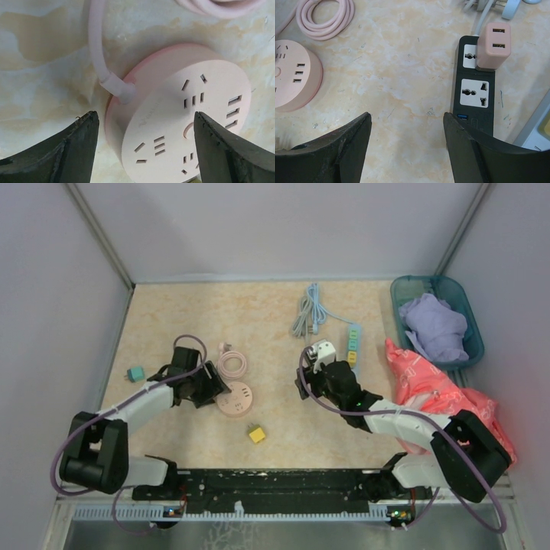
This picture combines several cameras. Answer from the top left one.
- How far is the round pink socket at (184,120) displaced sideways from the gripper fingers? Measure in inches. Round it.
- Right: 1 inch
